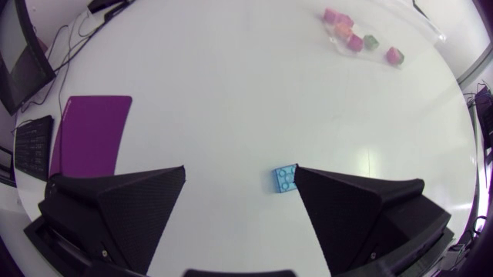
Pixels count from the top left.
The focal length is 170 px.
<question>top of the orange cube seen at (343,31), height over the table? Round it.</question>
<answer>2cm</answer>
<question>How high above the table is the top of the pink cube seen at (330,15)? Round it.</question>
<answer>3cm</answer>
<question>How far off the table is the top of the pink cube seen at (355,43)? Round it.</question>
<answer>2cm</answer>
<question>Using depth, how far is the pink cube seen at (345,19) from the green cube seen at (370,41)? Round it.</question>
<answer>8cm</answer>
